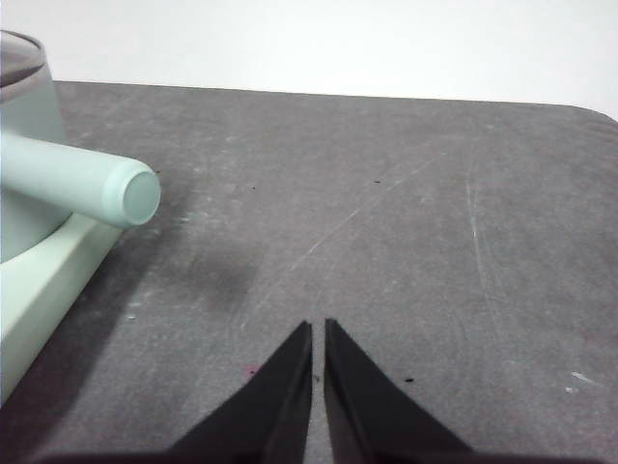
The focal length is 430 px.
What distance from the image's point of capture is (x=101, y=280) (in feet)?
1.003

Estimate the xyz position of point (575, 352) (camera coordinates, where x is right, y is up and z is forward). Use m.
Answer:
(0.161, -0.076, 0.272)

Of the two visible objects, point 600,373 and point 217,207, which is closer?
point 600,373

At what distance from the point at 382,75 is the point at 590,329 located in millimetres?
488

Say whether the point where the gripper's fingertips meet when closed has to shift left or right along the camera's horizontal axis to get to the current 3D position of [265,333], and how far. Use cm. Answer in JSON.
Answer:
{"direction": "left", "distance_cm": 3.4}

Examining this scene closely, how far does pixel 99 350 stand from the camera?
0.256 meters

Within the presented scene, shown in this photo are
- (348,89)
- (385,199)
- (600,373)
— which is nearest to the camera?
(600,373)

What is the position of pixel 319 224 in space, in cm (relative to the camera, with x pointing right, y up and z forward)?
(0.2, 0.5, 37.9)

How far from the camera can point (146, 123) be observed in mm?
549

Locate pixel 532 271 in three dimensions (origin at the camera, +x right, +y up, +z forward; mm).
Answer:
(167, -31, 338)

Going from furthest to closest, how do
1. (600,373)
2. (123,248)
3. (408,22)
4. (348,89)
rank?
(348,89)
(408,22)
(123,248)
(600,373)

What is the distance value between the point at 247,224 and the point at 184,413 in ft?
0.585

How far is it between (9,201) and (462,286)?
0.286m

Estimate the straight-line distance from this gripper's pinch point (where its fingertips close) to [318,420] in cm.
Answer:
12.4

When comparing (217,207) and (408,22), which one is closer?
(217,207)

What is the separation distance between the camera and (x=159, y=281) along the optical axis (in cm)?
30.8

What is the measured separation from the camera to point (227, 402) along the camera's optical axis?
80 millimetres

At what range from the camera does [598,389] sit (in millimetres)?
250

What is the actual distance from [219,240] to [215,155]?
16.3 cm

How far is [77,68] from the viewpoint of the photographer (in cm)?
67.1

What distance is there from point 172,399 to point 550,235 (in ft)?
1.077

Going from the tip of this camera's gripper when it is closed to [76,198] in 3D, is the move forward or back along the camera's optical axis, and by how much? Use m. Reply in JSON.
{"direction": "forward", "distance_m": 0.074}

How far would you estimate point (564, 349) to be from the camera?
274mm

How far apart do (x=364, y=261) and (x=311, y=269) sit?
0.141ft

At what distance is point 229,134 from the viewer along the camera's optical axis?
1.745 feet

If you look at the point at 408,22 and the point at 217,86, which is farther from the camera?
the point at 217,86

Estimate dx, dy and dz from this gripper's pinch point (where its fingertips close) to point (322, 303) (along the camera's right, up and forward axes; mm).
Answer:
(3, -20, 175)
